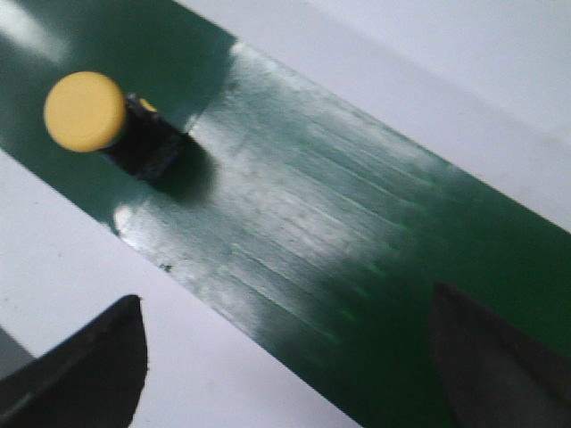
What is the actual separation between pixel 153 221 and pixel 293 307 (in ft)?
0.328

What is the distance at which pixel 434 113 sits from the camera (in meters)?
0.322

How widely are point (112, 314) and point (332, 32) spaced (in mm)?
301

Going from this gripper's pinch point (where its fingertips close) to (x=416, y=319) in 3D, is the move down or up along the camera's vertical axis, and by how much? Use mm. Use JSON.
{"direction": "down", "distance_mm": 31}

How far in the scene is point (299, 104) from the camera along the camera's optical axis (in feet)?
0.873

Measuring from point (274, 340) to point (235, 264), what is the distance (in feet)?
0.159

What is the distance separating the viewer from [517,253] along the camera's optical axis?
9.25 inches

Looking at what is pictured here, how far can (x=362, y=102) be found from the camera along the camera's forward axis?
0.331 m

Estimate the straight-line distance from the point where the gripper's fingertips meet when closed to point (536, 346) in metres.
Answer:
0.057

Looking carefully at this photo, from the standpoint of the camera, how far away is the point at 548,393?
0.067m

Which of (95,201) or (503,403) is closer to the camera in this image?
(503,403)

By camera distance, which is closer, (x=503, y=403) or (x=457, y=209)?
(x=503, y=403)

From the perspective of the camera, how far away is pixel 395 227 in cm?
24.7

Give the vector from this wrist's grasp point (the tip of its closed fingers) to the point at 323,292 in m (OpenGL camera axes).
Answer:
(0.020, -0.018, -0.132)

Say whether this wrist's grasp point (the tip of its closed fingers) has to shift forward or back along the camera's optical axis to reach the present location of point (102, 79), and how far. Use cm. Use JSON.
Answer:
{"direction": "forward", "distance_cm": 5.9}

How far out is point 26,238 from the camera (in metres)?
0.361

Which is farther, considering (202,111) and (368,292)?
(202,111)

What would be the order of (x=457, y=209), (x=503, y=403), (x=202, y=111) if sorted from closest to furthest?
(x=503, y=403) → (x=457, y=209) → (x=202, y=111)

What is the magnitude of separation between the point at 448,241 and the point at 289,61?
187 mm

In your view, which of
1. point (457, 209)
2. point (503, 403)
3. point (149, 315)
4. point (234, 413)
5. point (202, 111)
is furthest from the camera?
point (149, 315)

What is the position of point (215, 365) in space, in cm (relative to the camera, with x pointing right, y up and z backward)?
(-4.9, -11.8, -32.3)

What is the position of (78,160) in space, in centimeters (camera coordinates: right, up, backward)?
(-13.1, 2.8, -28.5)

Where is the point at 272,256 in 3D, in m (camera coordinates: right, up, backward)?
(-0.006, -0.031, -0.256)

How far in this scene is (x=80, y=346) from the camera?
87mm

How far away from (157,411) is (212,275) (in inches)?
5.42

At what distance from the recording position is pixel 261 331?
0.822 feet

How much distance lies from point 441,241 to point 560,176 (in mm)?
126
